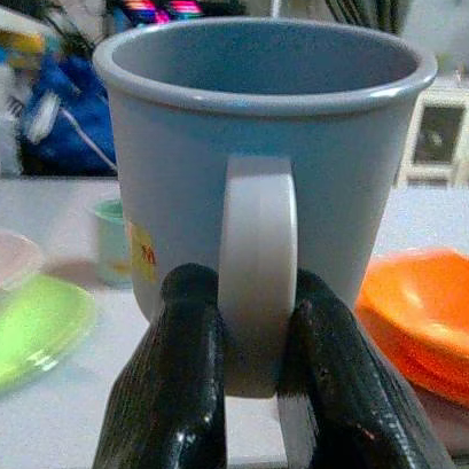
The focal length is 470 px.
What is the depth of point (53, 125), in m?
0.90
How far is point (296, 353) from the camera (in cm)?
7.4
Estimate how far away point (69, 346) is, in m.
0.36
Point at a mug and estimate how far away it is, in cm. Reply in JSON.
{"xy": [259, 127], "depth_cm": 8.2}
